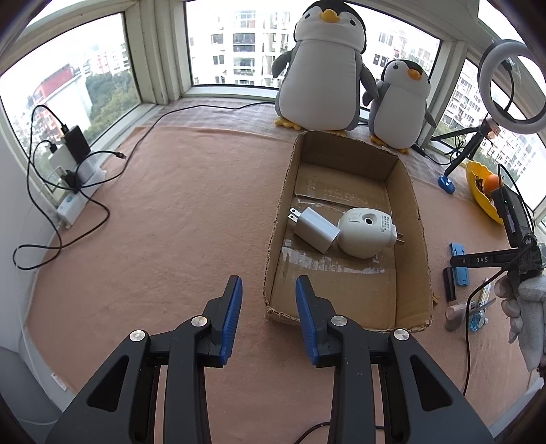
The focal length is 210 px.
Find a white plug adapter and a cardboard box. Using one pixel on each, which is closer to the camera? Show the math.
White plug adapter: at (313, 229), depth ~ 22.1 cm
Cardboard box: at (334, 175), depth ~ 31.6 cm
Depths: 22.1 < 31.6
Closer to the camera: white plug adapter
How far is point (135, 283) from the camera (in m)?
0.212
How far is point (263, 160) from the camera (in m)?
0.334
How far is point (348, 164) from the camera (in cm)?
31.2
